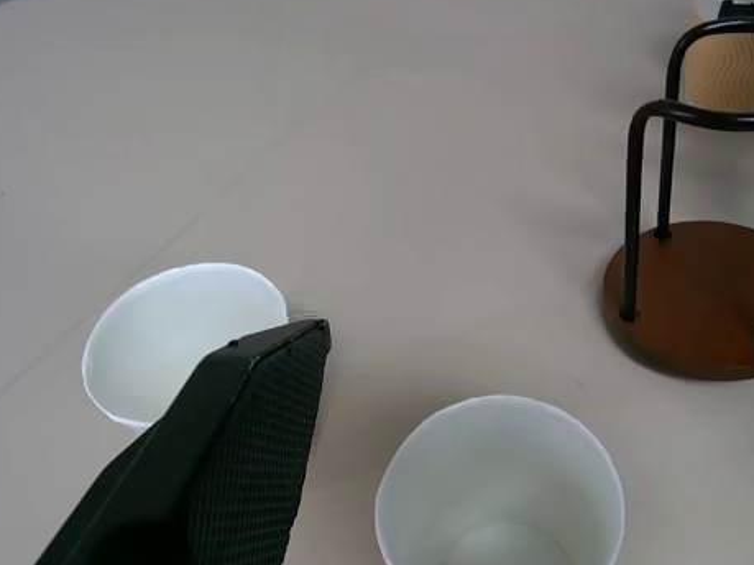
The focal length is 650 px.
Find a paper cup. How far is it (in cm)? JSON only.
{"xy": [188, 311], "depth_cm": 27.1}
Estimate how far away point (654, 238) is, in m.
0.358
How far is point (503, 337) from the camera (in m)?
0.331
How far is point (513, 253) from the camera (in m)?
0.366
